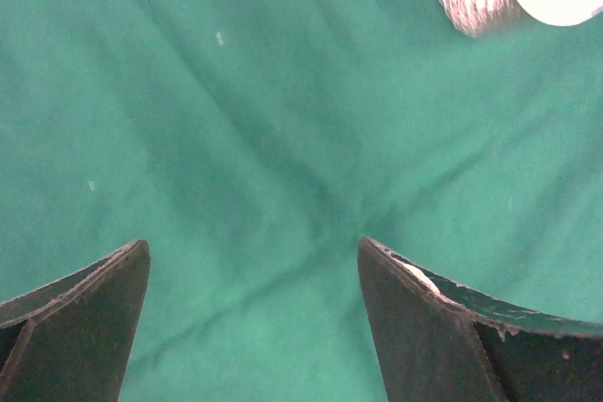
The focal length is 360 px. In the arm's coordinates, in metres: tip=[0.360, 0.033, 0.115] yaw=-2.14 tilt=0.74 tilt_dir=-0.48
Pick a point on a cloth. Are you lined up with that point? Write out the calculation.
Cloth: at (251, 131)
Where the gripper would land if lowered straight down: (264, 207)
Error right in the image: about -0.009 m
Error up in the image: about 0.051 m
Image right, in the arm's axes = (cos(yaw), sin(yaw)) = (cos(-2.14), sin(-2.14)) = (-0.539, -0.842)
Image up, in the arm's axes = (-sin(yaw), cos(yaw)) = (0.842, -0.539)
Move = error right * image right + error up * image up = -0.009 * (-0.539, -0.842) + 0.051 * (0.842, -0.539) = (0.048, -0.020) m
New position = tip + move = (0.360, 0.033) + (0.048, -0.020) = (0.408, 0.013) m
Length of the move = sqrt(0.048^2 + (-0.020)^2) = 0.052 m
Lined up (within 0.02 m)? 0.052 >= 0.02, so no
